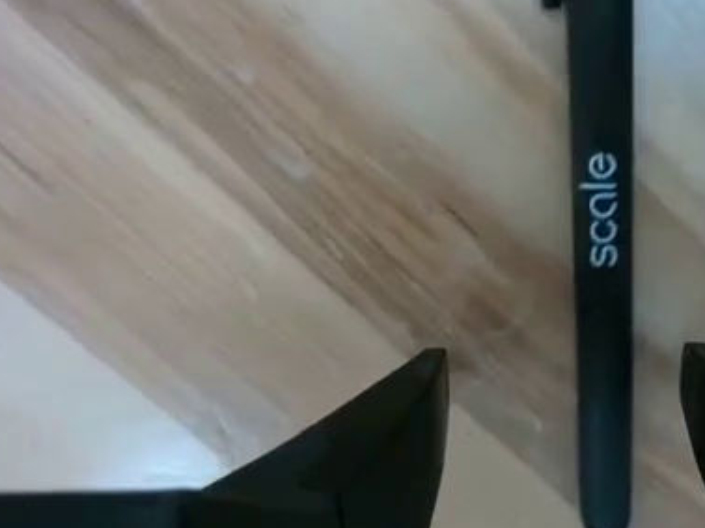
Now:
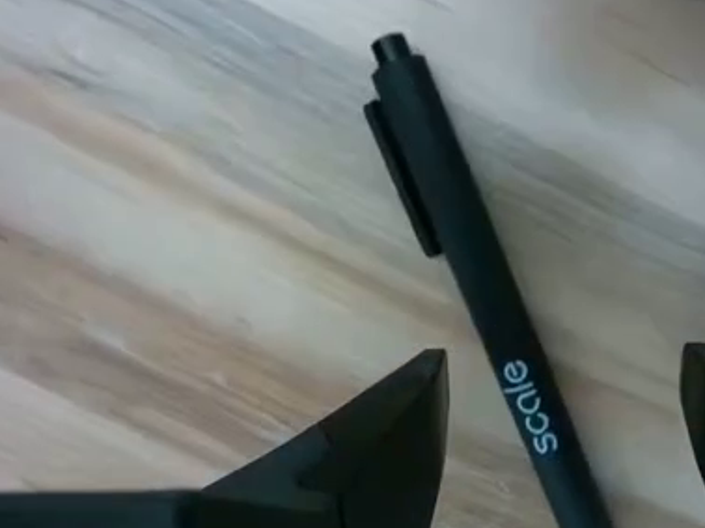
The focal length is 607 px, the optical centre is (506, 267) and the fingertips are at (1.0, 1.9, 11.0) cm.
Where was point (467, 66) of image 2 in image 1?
out of view
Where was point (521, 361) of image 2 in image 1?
[612, 156]
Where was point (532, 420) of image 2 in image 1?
[599, 226]
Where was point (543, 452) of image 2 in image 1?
[597, 265]
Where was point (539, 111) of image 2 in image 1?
out of view
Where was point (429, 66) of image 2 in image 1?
out of view
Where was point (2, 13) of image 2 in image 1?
out of view
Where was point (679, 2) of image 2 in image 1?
out of view
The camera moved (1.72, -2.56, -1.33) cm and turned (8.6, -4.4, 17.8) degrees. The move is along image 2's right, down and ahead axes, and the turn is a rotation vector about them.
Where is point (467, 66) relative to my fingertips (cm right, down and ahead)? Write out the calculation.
Match in image 1: out of view, so can't triangulate
Depth ≈ 11.0 cm
Right of the camera = (x - centre x) × depth / focal length = (467 - 506) × 11.0 / 607 = -0.7 cm
Down from the camera = (y - centre y) × depth / focal length = (66 - 267) × 11.0 / 607 = -3.6 cm
From the fingertips = (right, down, depth) - fingertips = (-0.7, -3.6, 11.0) - (1.0, 1.9, 11.0) = (-1.7, -5.5, 0.0) cm
Between the fingers? no
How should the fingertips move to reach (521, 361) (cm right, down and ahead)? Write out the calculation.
Match in image 1: (612, 156)
Lens distortion: small
With the camera's turn undone = (612, 156) rotated by (-8.6, 4.4, -17.8) degrees = (632, 212)
Disparity in y = 212 - 361 = -149 px
Pixels from centre = 212 - 267 = -55 px
Depth = (focal length × move down - pixels from centre × move ahead) / disparity = (607 × (-2.56) - (-55) × (-1.33)) / (-149) = (-1553.92 - 73.15) / (-149) = -1627.07 / (-149) = 10.9 cm
Right of the camera = (x - centre x) × depth / focal length = (521 - 506) × 10.9 / 607 = 0.3 cm
Down from the camera = (y - centre y) × depth / focal length = (361 - 267) × 10.9 / 607 = 1.7 cm
From the fingertips = (right, down, depth) - fingertips = (0.3, 1.7, 10.9) - (1.0, 1.9, 11.0) = (-0.7, -0.2, -0.1) cm
Between the fingers? yes
